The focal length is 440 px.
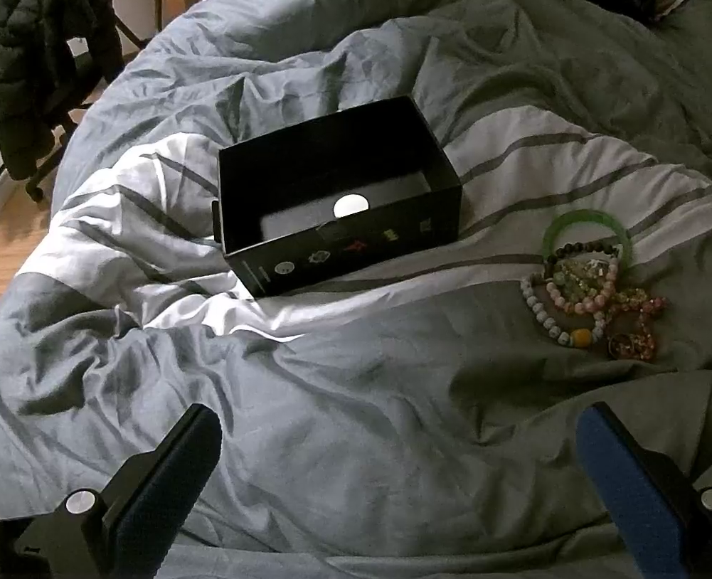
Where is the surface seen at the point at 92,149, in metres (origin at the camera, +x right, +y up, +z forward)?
(-0.296, 0.152, 0.405)

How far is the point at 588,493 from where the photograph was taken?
0.183 m

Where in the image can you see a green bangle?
[589, 230]

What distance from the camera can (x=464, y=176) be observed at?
36.2cm

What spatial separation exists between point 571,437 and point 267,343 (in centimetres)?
19.5

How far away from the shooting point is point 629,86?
399mm

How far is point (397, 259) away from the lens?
1.105 ft

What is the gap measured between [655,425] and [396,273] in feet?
0.691

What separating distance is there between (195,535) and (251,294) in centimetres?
18.5

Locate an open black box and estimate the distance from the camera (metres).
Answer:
(335, 194), 0.390 metres

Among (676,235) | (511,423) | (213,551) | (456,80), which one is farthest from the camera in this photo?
(456,80)

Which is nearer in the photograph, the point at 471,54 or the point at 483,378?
the point at 483,378

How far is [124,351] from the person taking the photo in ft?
0.833

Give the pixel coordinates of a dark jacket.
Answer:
(29, 30)

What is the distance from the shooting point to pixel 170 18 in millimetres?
689

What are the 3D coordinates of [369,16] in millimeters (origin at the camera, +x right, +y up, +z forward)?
(10, 383, 532)

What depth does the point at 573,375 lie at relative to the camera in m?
0.246

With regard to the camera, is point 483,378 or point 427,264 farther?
point 427,264

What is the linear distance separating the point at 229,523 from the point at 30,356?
0.163 metres

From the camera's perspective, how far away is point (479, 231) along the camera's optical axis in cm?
33.6
